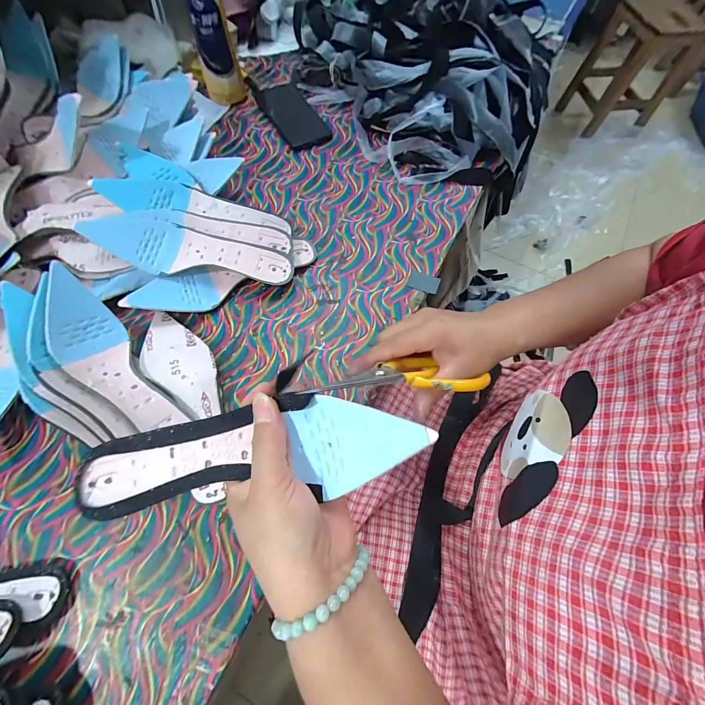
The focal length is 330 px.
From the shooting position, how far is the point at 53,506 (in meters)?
0.321

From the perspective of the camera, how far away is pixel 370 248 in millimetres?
473

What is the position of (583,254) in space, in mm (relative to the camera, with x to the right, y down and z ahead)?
(982, -418, 1401)

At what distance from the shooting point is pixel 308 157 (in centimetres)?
55.2

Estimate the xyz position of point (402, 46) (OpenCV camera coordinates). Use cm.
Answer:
(9.1, -56.1, 60.4)

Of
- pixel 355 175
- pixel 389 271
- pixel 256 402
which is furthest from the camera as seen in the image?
pixel 355 175

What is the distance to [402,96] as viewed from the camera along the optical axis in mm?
551

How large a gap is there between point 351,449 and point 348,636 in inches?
3.84

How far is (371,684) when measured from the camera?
0.561 ft

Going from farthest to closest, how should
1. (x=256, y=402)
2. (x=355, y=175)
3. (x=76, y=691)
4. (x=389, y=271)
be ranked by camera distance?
1. (x=355, y=175)
2. (x=389, y=271)
3. (x=76, y=691)
4. (x=256, y=402)

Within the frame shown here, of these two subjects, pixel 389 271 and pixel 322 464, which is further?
pixel 389 271

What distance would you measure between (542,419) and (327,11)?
863 millimetres

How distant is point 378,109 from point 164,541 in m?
0.681

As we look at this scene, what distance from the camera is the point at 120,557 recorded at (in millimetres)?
307

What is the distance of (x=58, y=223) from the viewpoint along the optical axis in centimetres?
40.7

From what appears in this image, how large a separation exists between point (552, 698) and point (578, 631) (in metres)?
0.036

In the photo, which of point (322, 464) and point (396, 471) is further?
point (396, 471)

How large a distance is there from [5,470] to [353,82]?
71.8cm

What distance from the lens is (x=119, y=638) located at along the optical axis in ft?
0.929

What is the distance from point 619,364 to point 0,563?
0.530 meters

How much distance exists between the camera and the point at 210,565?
0.308 meters

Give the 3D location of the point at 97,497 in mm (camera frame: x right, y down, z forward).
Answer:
(-169, 96, 219)

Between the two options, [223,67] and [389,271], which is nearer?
[389,271]
